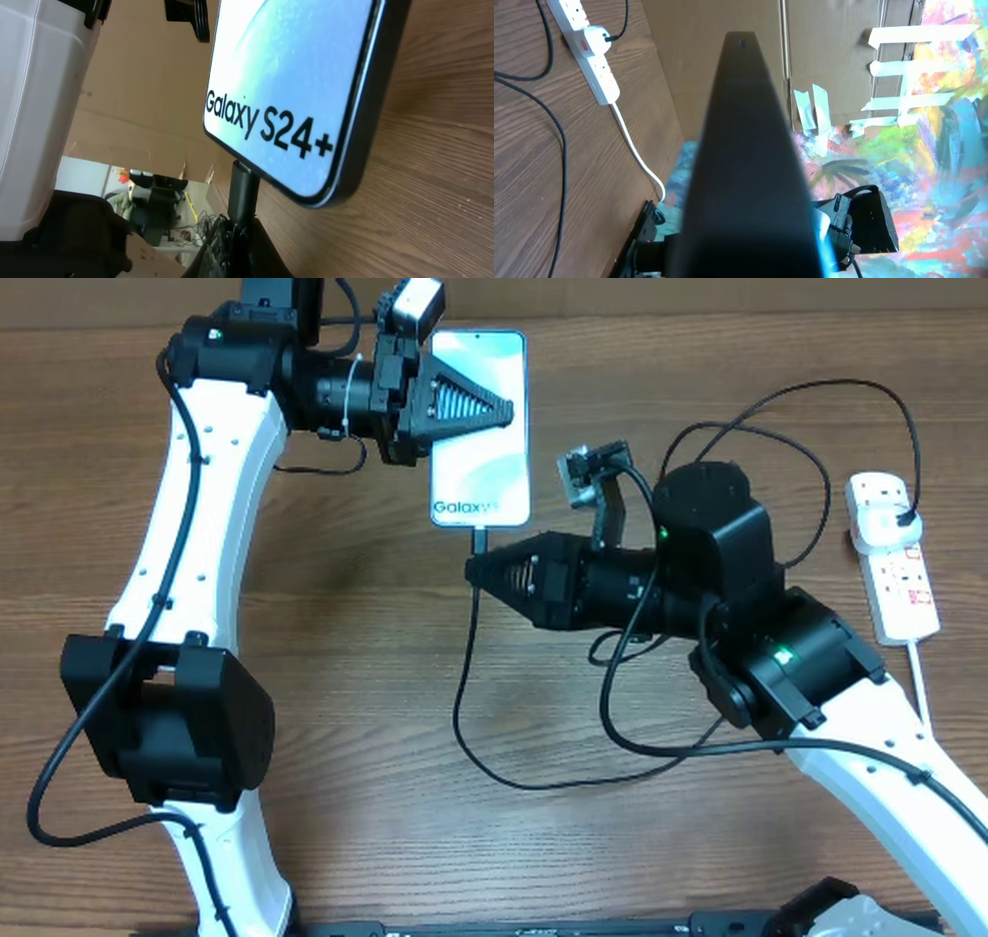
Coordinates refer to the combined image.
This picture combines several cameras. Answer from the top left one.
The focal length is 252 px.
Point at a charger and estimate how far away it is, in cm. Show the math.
Pixel: (243, 190)
Opposite edges: (239, 229), (247, 167)
Size in pixels = √((247 - 239)² + (229 - 167)²) = 63 px
Real size ≈ 2.0 cm
Distance from the camera = focal length · real size / size in pixels = 252 · 2.0 / 63 = 8.0 cm
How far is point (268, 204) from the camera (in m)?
0.585
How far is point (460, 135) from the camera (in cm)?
29.9
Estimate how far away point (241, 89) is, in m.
0.083
